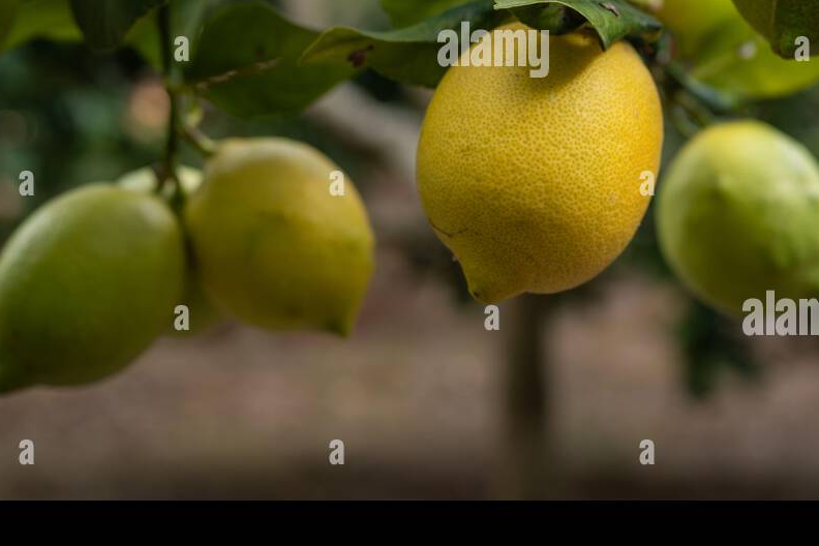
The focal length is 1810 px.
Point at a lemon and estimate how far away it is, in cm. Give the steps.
Pixel: (539, 165)
Endpoints: (464, 270), (628, 43)
Apparent size = sqrt((628 - 464)^2 + (270 - 43)^2) = 280 px
True size ≈ 9.2 cm
Depth = focal length * true size / apparent size = 1810 * 9.2 / 280 = 59.5 cm
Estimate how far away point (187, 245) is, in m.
0.75
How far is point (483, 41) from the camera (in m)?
0.61
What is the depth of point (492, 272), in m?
0.60
